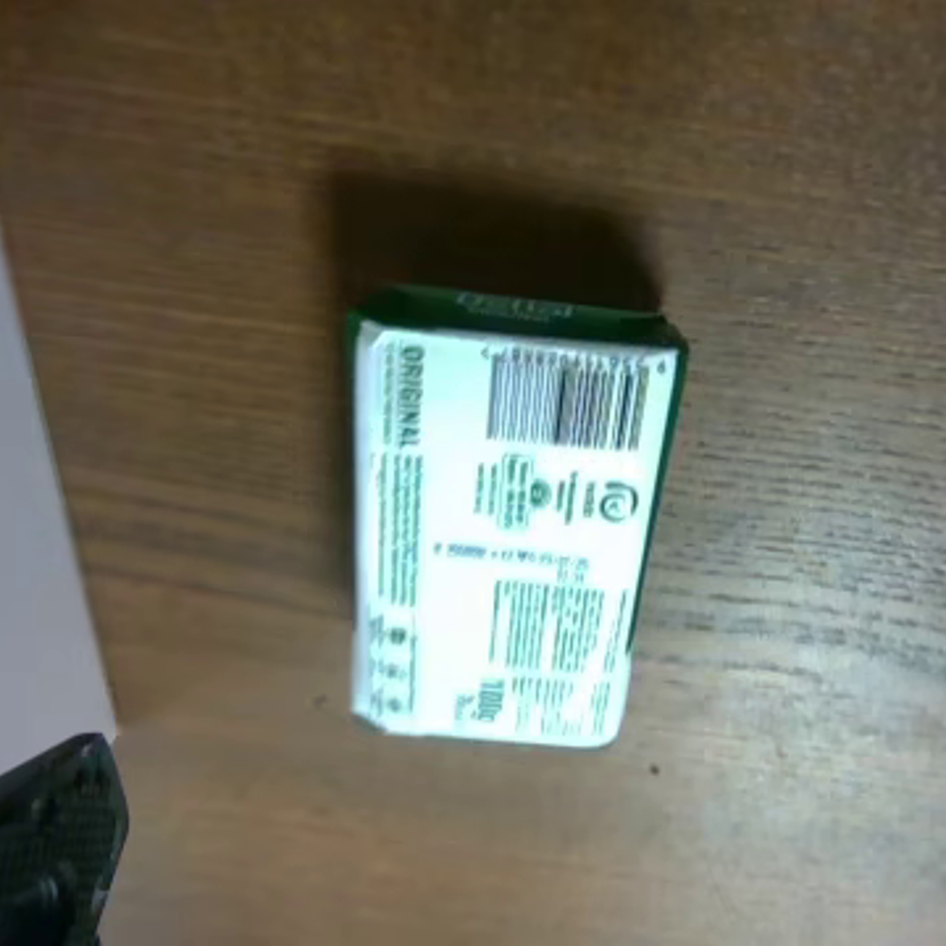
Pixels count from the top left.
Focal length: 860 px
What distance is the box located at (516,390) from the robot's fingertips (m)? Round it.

0.06

